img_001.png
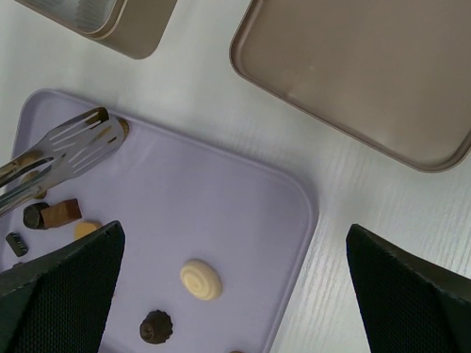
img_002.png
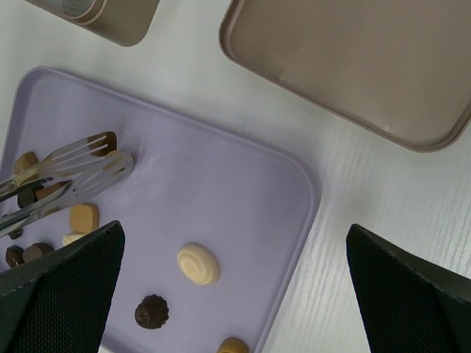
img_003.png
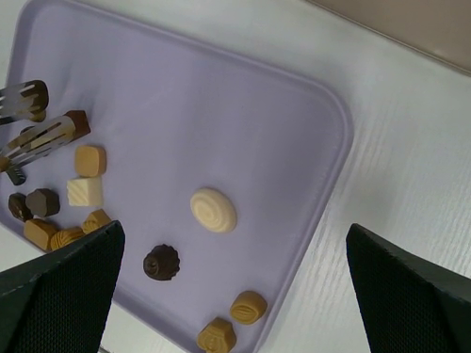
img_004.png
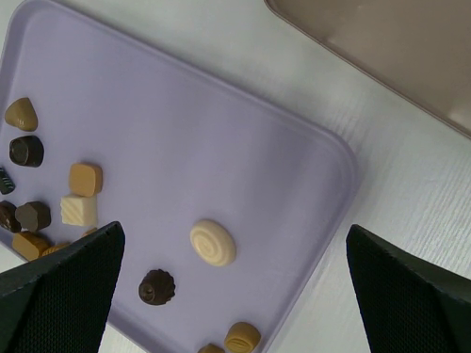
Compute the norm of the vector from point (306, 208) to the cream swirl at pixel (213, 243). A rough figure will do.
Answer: 7cm
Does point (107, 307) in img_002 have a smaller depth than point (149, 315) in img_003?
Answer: Yes
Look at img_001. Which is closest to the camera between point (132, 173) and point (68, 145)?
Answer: Point (68, 145)
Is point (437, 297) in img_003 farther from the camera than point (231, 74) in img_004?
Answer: No
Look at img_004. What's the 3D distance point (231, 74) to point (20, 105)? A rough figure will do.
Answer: 19cm
